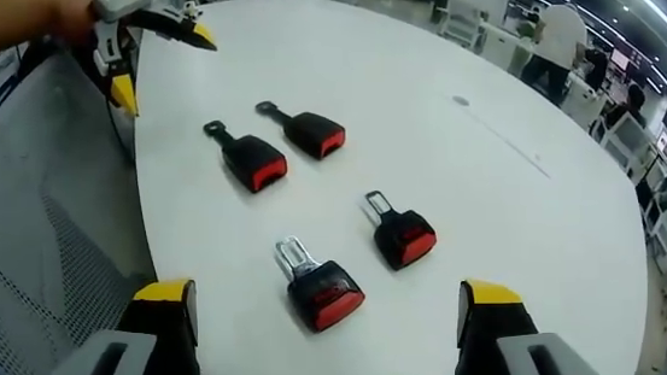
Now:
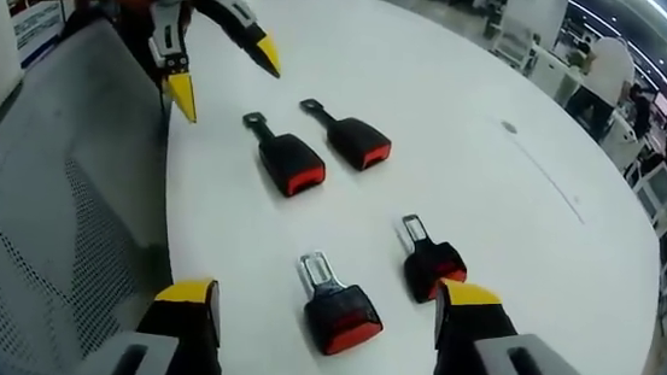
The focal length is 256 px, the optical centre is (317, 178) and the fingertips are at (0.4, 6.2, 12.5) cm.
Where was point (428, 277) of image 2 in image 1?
[398, 244]
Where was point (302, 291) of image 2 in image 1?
[282, 275]
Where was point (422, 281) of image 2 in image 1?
[394, 249]
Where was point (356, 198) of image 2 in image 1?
[319, 184]
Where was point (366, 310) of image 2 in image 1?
[345, 283]
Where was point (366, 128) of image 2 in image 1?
[319, 119]
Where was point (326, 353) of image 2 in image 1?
[316, 330]
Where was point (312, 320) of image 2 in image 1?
[297, 300]
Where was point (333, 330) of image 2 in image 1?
[318, 305]
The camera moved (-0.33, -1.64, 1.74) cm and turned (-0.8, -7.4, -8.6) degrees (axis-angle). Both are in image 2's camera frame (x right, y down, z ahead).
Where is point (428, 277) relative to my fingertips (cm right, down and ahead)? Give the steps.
Match in image 1: (398, 244)
Lens distortion: too large to triangulate
Depth ≈ 19.6 cm
Right of the camera ≈ 9.7 cm
Down from the camera ≈ 8.7 cm
Offset = (right, down, depth) - fingertips = (9.7, 8.7, 19.6) - (0.4, 6.2, 12.5) = (9.3, 2.5, 7.1) cm
Between the fingers? no
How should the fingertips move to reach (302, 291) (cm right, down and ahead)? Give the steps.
Match in image 1: (282, 275)
Lens distortion: too large to triangulate
Depth ≈ 20.5 cm
Right of the camera ≈ -1.3 cm
Down from the camera ≈ 9.7 cm
Offset = (right, down, depth) - fingertips = (-1.3, 9.7, 20.5) - (0.4, 6.2, 12.5) = (-1.7, 3.5, 8.0) cm
Between the fingers? no
